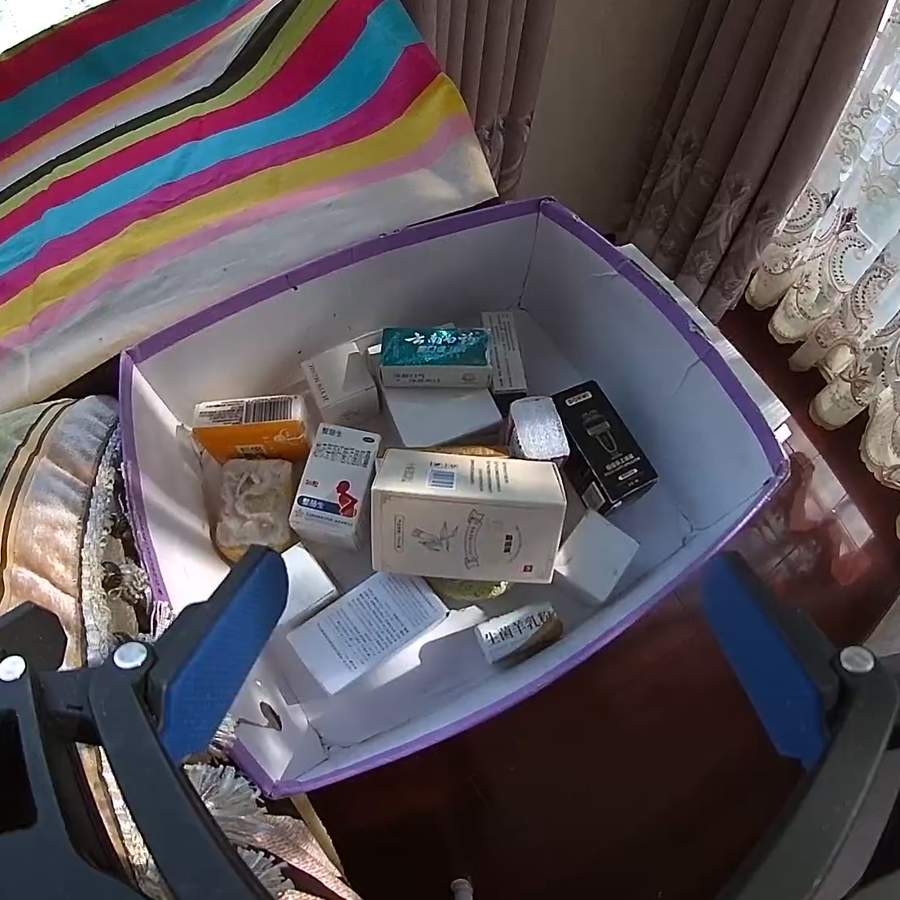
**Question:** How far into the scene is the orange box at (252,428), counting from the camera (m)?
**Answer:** 0.281 m

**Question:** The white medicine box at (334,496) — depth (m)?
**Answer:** 0.277 m

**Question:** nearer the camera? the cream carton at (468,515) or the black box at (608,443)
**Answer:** the cream carton

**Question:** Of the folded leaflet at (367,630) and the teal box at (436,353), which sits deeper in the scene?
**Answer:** the teal box

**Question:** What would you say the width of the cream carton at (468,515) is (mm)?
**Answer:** 67 mm

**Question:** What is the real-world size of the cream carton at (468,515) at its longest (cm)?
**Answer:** 9.6 cm

